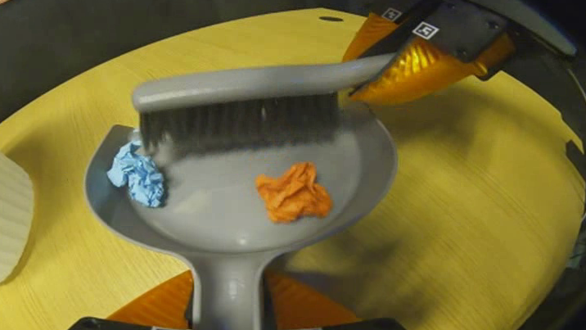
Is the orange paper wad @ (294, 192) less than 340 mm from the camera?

Yes.

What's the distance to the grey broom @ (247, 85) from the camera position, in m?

0.132 m.

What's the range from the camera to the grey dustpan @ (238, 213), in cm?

16.8 cm.

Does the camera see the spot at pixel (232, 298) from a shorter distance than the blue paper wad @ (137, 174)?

Yes.

